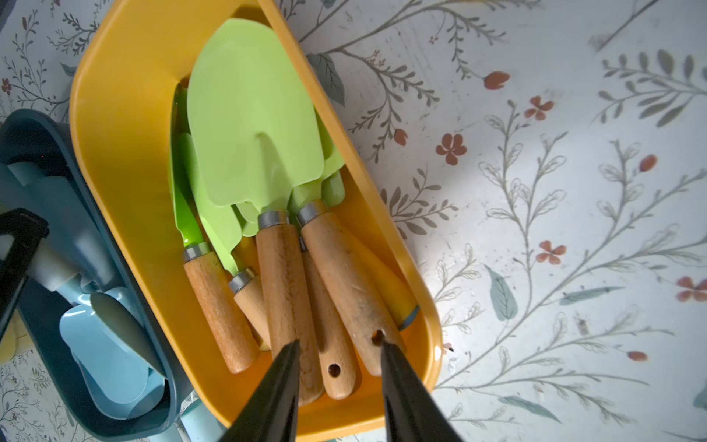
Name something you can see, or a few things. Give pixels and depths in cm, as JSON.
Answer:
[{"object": "green shovels", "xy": [252, 126], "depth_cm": 13.5}, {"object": "yellow box", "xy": [126, 153], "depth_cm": 17.7}]

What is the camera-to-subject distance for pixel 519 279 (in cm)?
15.1

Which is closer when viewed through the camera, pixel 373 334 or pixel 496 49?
pixel 373 334

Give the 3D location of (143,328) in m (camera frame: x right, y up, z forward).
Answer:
(-0.149, -0.078, 0.186)

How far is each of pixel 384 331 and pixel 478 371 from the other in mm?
102

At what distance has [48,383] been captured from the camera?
37.7 cm

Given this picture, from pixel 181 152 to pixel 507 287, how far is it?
0.743 feet

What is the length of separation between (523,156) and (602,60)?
52 mm

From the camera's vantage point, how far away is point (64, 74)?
0.824 feet

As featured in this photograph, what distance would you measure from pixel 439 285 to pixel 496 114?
0.10 metres

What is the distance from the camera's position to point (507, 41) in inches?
5.26

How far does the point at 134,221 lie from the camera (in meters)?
0.17

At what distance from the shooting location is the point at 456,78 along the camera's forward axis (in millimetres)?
144

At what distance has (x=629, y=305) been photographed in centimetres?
13.6

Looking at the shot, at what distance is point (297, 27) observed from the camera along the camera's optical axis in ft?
0.55

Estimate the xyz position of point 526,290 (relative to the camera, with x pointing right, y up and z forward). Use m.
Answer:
(0.112, -0.042, 0.151)

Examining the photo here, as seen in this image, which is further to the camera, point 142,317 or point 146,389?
point 146,389

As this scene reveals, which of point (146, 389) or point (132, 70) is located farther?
point (146, 389)
